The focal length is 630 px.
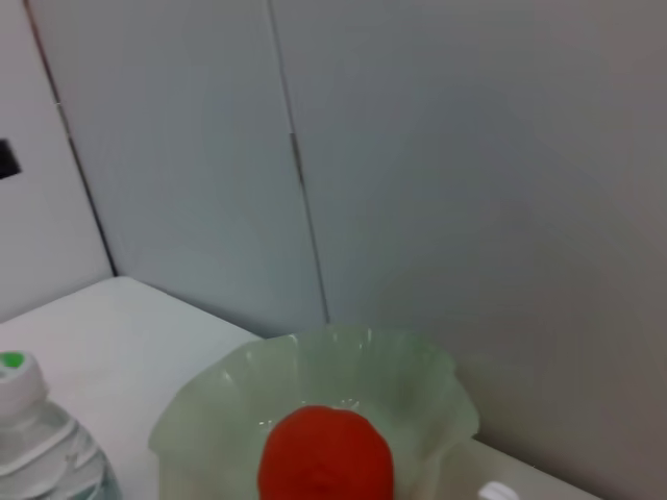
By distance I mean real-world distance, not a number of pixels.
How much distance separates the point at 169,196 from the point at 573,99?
0.462m

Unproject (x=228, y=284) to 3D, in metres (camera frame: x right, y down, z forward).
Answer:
(-0.117, 0.035, 0.662)

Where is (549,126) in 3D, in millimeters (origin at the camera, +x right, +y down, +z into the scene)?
(112, -67, 340)

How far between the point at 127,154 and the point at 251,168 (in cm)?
21.5

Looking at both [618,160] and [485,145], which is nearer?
[618,160]

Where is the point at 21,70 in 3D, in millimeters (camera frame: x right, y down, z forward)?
(-357, -203, 713)

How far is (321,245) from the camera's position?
527mm

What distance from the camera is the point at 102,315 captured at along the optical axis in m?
0.733

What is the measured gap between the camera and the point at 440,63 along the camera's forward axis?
37.5cm

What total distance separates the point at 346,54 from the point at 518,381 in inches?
9.78

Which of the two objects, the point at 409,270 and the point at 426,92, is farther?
the point at 409,270

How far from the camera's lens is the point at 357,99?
17.09 inches

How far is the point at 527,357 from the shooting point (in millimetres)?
413

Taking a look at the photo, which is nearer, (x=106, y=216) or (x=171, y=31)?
(x=171, y=31)

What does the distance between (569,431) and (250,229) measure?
0.325 m

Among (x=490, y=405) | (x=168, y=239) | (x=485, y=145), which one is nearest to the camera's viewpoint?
(x=485, y=145)

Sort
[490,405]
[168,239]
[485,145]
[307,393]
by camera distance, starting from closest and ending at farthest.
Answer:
[485,145], [490,405], [307,393], [168,239]

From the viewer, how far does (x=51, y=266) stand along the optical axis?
78.2cm

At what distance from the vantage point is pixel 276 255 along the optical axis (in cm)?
58.0

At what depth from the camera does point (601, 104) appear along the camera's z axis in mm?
315

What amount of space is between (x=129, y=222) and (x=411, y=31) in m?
0.492

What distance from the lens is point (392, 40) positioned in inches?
15.52
